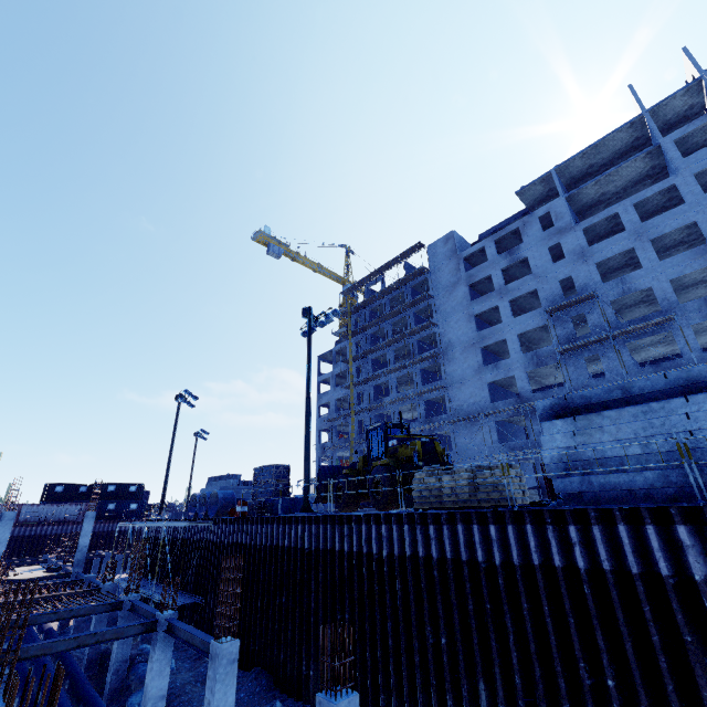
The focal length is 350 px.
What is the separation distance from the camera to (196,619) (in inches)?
794

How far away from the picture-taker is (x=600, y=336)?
28.5 meters

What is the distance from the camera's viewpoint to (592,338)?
28.8 metres

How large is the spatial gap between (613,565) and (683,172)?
116 feet

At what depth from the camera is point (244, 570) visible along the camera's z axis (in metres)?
18.0

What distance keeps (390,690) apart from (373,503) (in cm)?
620

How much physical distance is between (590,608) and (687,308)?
28482 millimetres

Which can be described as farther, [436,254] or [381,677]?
[436,254]

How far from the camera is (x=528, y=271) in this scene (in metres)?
40.0

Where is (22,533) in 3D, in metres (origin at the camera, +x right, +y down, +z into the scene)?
(-39.46, 21.41, 42.16)

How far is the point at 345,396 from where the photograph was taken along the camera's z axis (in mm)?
52562

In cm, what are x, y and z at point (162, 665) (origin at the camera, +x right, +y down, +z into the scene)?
(-691, 1132, 1282)

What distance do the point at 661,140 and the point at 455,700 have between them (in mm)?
42251

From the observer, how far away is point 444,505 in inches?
481

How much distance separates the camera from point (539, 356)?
3328 centimetres

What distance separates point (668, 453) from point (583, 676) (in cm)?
516

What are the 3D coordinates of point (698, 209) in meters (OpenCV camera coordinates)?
(26.72, -11.16, 27.36)

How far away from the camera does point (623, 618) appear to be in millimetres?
7332

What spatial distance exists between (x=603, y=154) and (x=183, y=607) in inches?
2064

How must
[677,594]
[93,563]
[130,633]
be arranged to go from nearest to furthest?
1. [677,594]
2. [130,633]
3. [93,563]

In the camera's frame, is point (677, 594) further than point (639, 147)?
No

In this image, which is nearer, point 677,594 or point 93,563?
point 677,594

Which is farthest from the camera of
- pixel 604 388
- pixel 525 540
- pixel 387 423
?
pixel 387 423
